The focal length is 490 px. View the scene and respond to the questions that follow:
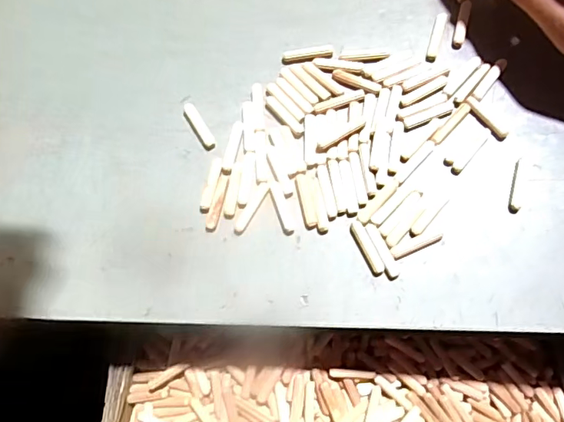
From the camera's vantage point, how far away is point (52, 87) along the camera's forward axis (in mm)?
299

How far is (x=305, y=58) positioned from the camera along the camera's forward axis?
283 mm

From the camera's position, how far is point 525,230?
0.25m

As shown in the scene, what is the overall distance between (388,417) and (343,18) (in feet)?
0.80

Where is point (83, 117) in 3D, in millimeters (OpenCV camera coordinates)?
(-114, -54, 294)

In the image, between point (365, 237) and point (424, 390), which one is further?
point (424, 390)

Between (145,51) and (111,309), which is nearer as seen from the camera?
(111,309)

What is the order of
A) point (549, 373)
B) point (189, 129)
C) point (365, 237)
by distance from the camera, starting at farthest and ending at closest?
point (549, 373)
point (189, 129)
point (365, 237)

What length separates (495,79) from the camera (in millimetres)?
266

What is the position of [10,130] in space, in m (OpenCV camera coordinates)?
(-0.155, -0.046, 0.294)

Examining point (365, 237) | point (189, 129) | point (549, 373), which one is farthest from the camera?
point (549, 373)

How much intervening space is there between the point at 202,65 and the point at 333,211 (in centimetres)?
12.0

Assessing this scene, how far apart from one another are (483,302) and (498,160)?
76 millimetres

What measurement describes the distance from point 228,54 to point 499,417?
0.925 feet

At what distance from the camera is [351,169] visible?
0.864ft

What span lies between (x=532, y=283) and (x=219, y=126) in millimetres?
185

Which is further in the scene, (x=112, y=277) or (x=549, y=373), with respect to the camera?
(x=549, y=373)

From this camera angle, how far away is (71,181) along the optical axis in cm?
28.5

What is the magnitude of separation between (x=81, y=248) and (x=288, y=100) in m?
0.14

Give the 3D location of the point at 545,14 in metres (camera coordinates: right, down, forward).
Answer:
(0.128, -0.096, 0.226)

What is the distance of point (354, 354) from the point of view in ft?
1.03

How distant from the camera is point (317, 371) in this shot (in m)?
0.31

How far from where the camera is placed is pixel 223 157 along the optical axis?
0.28 metres
